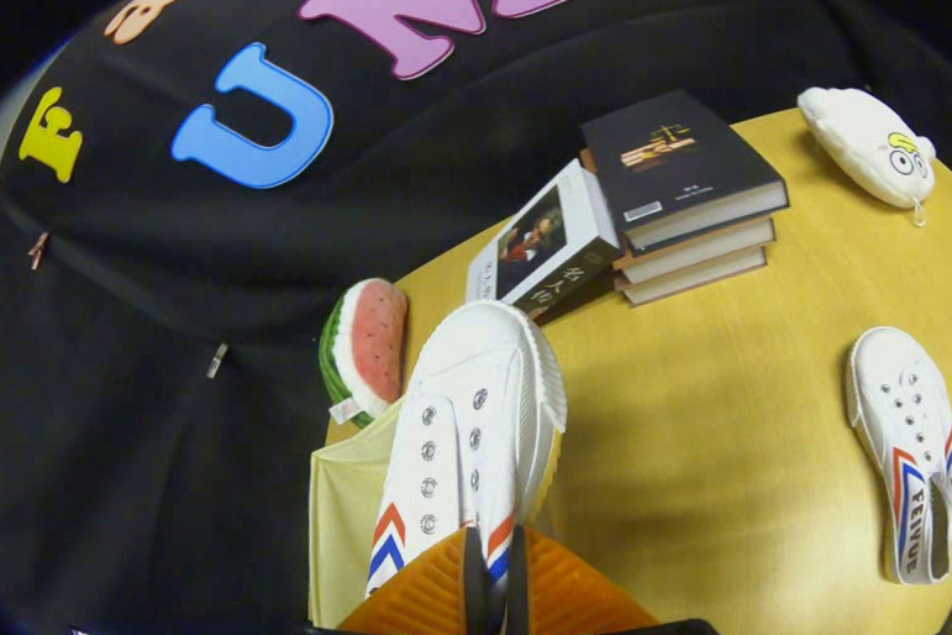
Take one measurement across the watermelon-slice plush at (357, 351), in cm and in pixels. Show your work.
Physical size ≈ 13.1 cm
Endpoints: (320, 349), (401, 355)
Size in pixels = √((401 − 320)² + (355 − 349)²) = 81 px
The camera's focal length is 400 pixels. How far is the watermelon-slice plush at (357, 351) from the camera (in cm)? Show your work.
Distance from the camera = focal length × physical size / size in pixels = 400 × 13.1 / 81 = 64.7 cm
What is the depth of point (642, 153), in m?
0.37
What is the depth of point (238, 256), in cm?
77.0
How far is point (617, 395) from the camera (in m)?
0.40
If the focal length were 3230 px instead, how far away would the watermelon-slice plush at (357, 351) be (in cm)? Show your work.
Distance from the camera = focal length × physical size / size in pixels = 3230 × 13.1 / 81 = 522.4 cm
